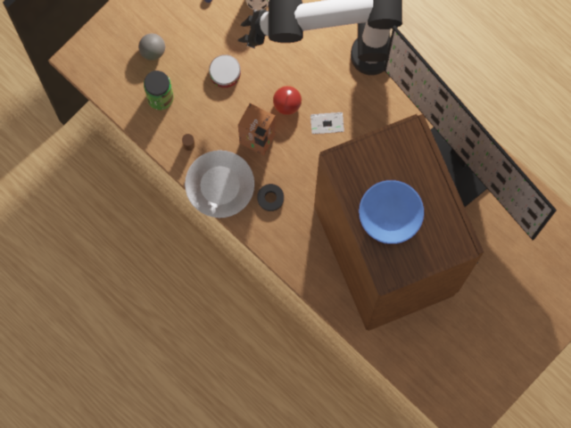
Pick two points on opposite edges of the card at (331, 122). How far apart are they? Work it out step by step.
Real size ~ 8.4 cm
Edges: (312, 124), (343, 121)
Size in pixels = sqrt((343 - 312)**2 + (124 - 121)**2) = 31 px
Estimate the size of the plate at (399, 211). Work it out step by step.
Real size ~ 14.5 cm
Edges: (359, 211), (423, 211)
Size in pixels = 423 - 359 = 64 px
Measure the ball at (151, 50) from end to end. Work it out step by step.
Real size ~ 6.9 cm
Edges: (151, 34), (151, 60)
Size in pixels = 60 - 34 = 26 px
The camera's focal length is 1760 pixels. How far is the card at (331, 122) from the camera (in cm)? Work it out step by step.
Depth = focal length * real size / size in pixels = 1760 * 8.4 / 31 = 476.9 cm
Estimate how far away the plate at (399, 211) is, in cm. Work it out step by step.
Depth = focal length * real size / size in pixels = 1760 * 14.5 / 64 = 398.8 cm
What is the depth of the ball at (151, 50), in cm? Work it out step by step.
Depth = focal length * real size / size in pixels = 1760 * 6.9 / 26 = 467.1 cm
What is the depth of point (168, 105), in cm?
470.1
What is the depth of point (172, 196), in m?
5.583
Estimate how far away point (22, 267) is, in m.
5.535
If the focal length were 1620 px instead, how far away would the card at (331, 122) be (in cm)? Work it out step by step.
Depth = focal length * real size / size in pixels = 1620 * 8.4 / 31 = 439.0 cm
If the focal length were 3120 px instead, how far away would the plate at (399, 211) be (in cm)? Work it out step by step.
Depth = focal length * real size / size in pixels = 3120 * 14.5 / 64 = 706.9 cm
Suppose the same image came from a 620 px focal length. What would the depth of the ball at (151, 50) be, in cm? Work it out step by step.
Depth = focal length * real size / size in pixels = 620 * 6.9 / 26 = 164.5 cm
